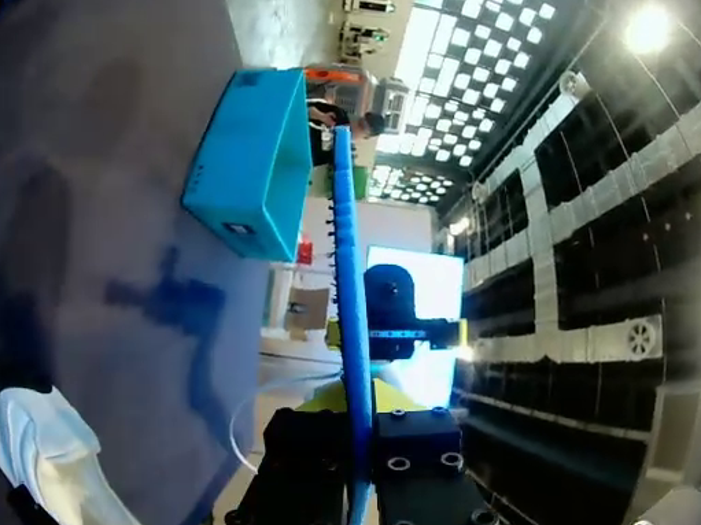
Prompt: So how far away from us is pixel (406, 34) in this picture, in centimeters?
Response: 510.5 cm

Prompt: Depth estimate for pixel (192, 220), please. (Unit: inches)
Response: 17.2 in

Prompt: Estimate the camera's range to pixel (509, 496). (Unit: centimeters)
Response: 368.2 cm

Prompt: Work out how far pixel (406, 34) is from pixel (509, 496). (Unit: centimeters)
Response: 1025.3 cm

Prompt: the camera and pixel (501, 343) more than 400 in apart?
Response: nope

